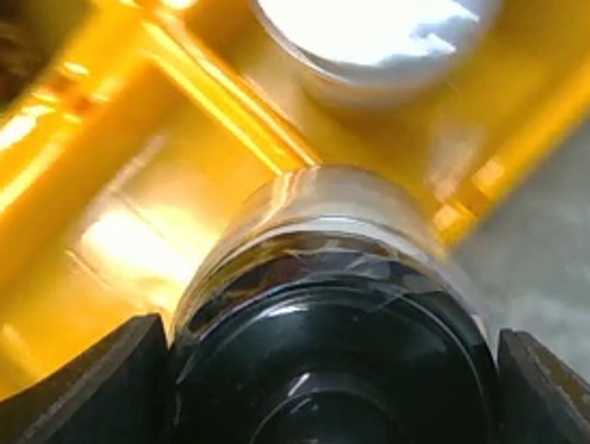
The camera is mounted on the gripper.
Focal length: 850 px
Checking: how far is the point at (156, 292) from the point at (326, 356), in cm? 23.3
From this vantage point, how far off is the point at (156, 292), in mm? 352
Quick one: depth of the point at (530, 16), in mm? 331
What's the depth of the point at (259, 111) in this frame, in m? 0.263
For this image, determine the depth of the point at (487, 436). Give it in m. 0.131
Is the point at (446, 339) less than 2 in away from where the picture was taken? No
